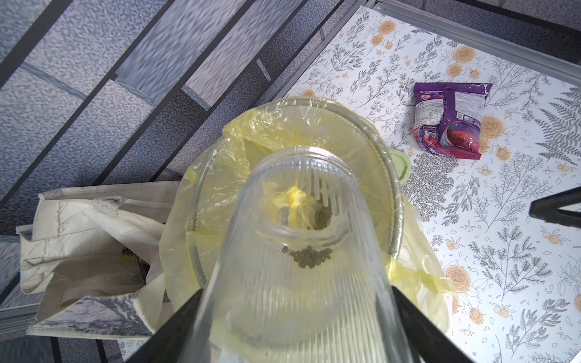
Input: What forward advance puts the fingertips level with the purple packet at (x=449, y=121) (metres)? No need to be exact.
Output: ~0.33 metres
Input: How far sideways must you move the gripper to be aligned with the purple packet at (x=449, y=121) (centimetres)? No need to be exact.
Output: right by 29 centimetres
